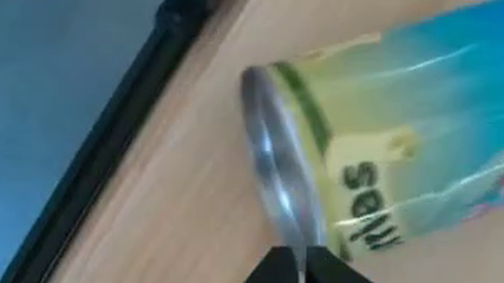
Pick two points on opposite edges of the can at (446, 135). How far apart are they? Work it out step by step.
Actual size ≈ 5.7 cm
Edge pixels: (414, 25), (470, 216)
Size in pixels = √((470 - 414)² + (216 - 25)²) = 199 px
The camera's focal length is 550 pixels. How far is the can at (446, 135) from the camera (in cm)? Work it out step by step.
Distance from the camera = focal length × actual size / size in pixels = 550 × 5.7 / 199 = 15.8 cm
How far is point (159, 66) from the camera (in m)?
0.341
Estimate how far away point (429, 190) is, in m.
0.143
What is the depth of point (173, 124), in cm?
19.9
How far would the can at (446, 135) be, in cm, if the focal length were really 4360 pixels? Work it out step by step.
Distance from the camera = focal length × actual size / size in pixels = 4360 × 5.7 / 199 = 124.9 cm
